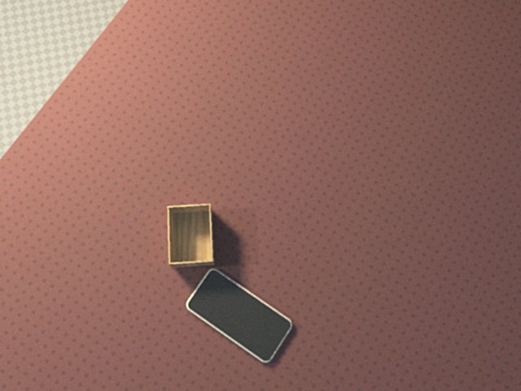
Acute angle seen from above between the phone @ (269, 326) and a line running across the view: 34 degrees
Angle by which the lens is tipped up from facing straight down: 14 degrees
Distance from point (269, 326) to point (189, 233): 19cm
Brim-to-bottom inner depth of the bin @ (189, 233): 4cm
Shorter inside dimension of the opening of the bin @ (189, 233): 6cm
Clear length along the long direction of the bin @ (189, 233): 8cm
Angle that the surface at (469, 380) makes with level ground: 0 degrees
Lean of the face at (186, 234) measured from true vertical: 90 degrees
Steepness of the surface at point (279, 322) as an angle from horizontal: 0 degrees
